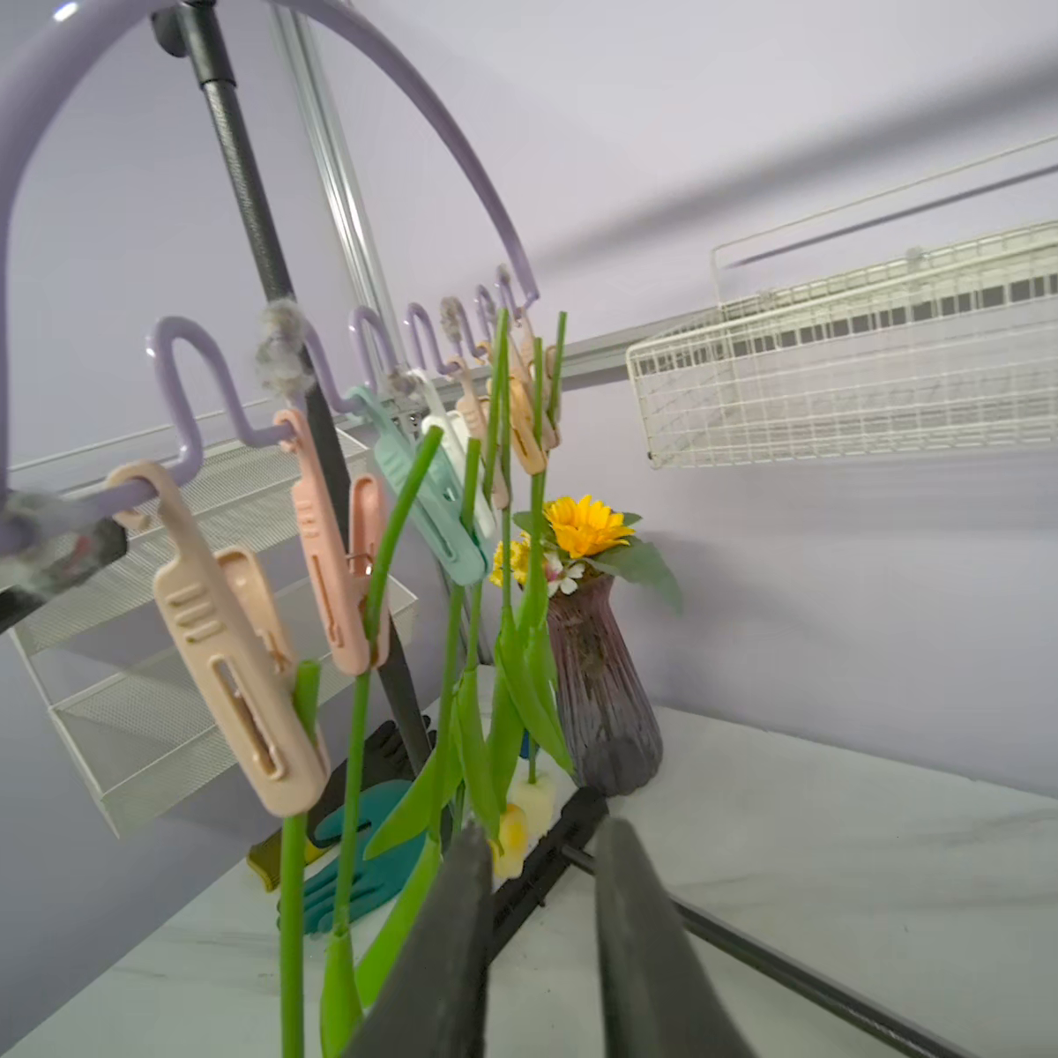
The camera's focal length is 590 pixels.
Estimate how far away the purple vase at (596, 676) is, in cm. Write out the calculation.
Actual size ~ 19.7 cm
Edges: (574, 591), (627, 791)
Size in the image = sqrt((627 - 574)**2 + (791 - 591)**2) = 207 px
Depth = focal length * actual size / size in the image = 590 * 19.7 / 207 = 56.1 cm
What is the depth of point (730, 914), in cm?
44.5
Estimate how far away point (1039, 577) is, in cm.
44.3
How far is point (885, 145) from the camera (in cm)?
41.0
